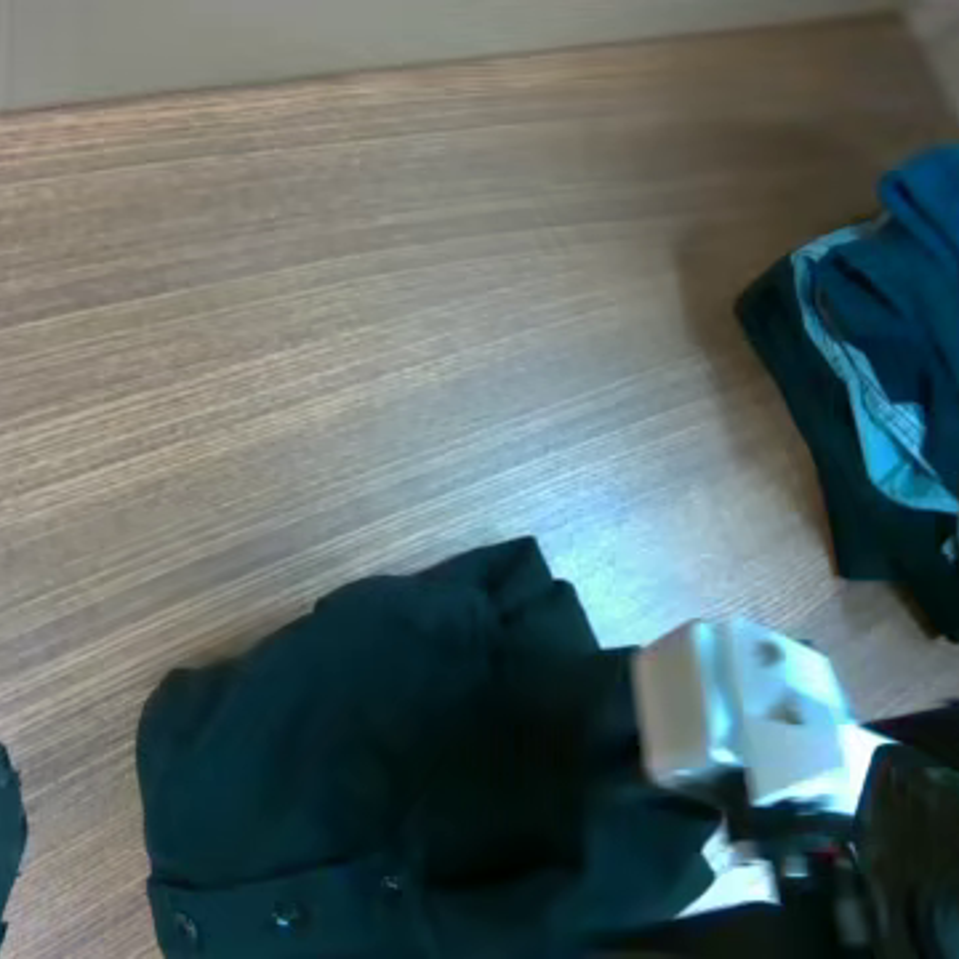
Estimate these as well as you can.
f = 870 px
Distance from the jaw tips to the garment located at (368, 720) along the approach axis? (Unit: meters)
Approximately 0.189 m

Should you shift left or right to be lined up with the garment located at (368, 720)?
Left

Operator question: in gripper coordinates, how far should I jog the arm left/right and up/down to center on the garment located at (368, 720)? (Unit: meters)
0.029 m to the left; 0.158 m down

